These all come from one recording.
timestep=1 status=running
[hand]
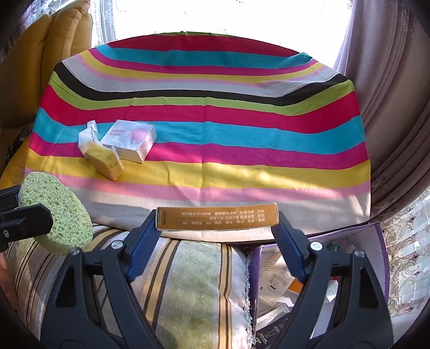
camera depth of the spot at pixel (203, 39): 46 cm
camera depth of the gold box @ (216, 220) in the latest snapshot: 10 cm
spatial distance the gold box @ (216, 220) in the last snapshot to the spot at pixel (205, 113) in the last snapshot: 29 cm
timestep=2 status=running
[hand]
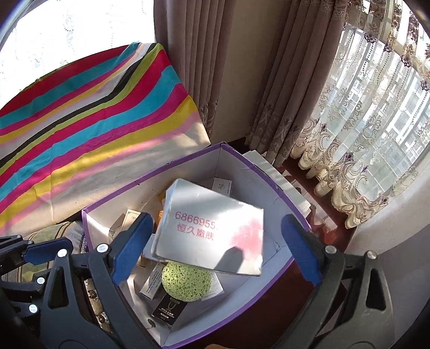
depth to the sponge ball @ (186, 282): 21 cm
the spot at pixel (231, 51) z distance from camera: 57 cm
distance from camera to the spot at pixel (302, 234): 8 cm
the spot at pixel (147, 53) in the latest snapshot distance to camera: 36 cm
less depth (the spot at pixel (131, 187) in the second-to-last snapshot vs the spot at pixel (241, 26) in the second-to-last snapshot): the spot at pixel (131, 187) in the second-to-last snapshot
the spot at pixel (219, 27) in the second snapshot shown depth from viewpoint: 44 cm
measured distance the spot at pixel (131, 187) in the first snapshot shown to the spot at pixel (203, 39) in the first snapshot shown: 54 cm
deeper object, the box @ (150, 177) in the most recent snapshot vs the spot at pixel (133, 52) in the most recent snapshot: the spot at pixel (133, 52) in the most recent snapshot
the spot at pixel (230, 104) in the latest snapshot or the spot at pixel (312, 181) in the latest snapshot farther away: the spot at pixel (312, 181) in the latest snapshot
